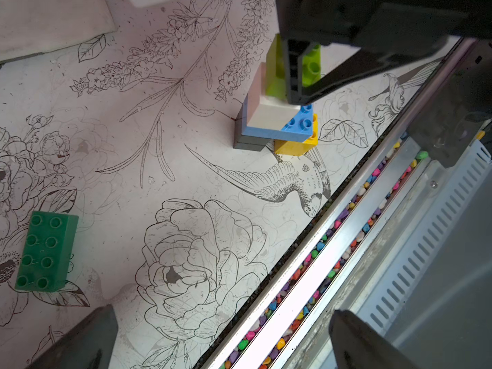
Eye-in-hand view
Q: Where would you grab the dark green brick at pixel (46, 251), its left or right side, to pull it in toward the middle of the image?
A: right
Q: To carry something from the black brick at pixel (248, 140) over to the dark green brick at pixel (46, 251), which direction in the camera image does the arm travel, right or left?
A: left
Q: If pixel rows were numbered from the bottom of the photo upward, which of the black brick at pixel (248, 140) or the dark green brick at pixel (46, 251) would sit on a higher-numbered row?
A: the black brick
